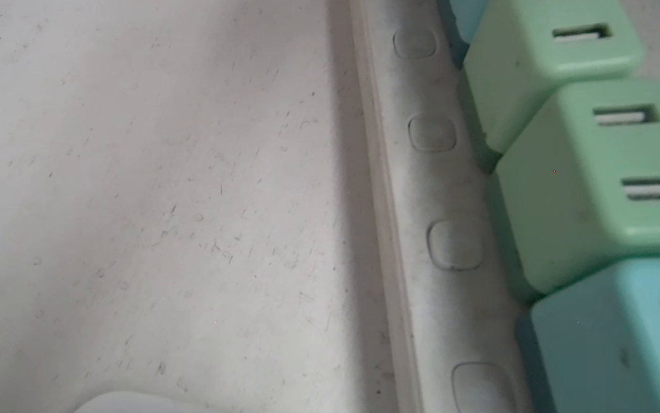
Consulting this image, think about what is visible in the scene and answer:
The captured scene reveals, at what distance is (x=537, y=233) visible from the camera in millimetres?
132

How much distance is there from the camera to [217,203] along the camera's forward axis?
7.45 inches

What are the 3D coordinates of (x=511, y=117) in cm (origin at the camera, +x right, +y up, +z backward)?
(5.0, 2.4, -14.3)

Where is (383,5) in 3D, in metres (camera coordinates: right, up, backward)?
(0.020, 0.082, -0.201)

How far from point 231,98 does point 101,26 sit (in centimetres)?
10.4

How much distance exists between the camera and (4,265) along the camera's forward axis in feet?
0.56

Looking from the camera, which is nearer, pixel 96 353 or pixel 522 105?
pixel 522 105

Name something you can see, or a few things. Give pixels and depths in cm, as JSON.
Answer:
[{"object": "power strip", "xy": [414, 273], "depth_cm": 14.9}]

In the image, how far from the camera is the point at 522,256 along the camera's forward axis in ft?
0.45

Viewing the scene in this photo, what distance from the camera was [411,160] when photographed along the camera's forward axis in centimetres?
16.7

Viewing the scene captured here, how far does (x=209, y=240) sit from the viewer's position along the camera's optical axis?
18.1 cm

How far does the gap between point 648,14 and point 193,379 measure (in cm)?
25.2

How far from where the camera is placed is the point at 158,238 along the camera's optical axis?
180mm

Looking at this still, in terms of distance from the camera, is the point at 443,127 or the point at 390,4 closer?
the point at 443,127

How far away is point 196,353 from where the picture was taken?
0.16 m

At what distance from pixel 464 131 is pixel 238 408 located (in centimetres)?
12.5

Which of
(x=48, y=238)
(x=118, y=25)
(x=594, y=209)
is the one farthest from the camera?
(x=118, y=25)

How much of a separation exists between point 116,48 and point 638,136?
0.23 m
